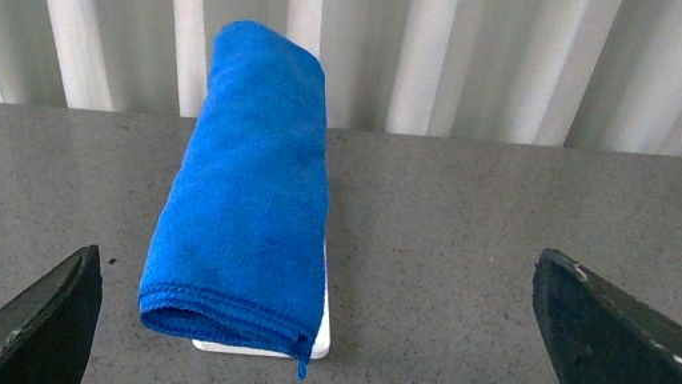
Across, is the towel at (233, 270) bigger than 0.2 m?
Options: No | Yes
No
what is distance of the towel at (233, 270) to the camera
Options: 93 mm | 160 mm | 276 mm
276 mm
